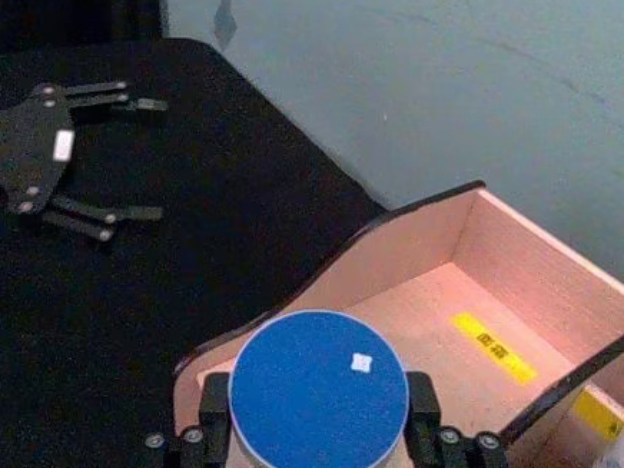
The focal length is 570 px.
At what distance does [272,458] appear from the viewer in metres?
0.143

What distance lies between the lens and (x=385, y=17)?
0.465 m

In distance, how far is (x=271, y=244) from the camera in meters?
0.467

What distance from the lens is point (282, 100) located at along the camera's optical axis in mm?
653

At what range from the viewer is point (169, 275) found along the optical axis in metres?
0.425

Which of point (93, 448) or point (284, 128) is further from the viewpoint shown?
point (284, 128)

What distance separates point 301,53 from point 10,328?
15.25 inches

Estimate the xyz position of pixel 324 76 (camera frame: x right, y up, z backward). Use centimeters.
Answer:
(1.2, 15.9, -56.6)

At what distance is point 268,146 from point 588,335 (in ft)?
1.255

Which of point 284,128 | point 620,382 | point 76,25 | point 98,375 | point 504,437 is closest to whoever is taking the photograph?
point 504,437

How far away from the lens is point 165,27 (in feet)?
3.033

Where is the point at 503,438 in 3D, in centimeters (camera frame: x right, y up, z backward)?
(7.1, -7.6, -21.4)

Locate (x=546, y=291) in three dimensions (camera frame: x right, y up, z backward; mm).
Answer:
(121, -30, -296)

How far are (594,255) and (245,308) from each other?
9.25 inches

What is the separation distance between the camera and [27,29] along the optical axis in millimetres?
794

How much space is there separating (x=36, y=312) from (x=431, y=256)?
26.6 centimetres

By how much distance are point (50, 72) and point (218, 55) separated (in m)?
0.215

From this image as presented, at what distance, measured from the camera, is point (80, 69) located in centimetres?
67.7

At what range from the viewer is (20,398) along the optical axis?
1.084ft

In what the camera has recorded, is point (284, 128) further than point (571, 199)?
Yes

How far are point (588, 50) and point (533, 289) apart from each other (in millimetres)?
144

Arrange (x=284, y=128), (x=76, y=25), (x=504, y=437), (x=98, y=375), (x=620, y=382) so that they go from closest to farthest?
(x=504, y=437)
(x=620, y=382)
(x=98, y=375)
(x=284, y=128)
(x=76, y=25)

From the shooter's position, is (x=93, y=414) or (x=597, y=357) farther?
(x=93, y=414)
